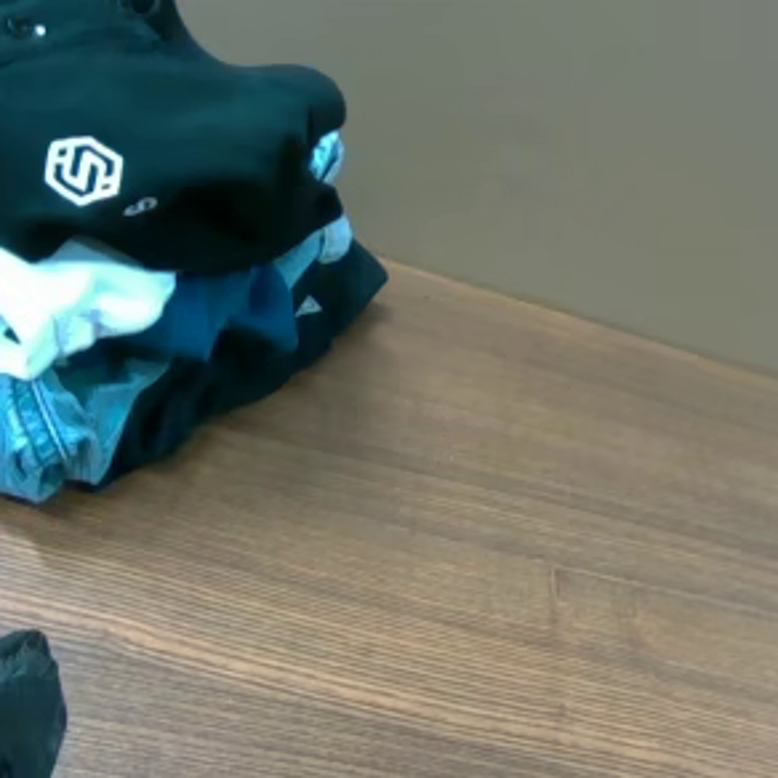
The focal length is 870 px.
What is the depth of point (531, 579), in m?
0.382
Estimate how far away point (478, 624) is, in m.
0.348
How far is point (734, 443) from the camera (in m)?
0.553
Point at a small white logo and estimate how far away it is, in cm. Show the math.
Pixel: (86, 166)
Endpoints: (83, 137), (83, 203)
Size in the image = 203 - 137 = 66 px
Actual size ≈ 2.2 cm
Depth = focal length × actual size / size in the image = 870 × 2.2 / 66 = 29.0 cm
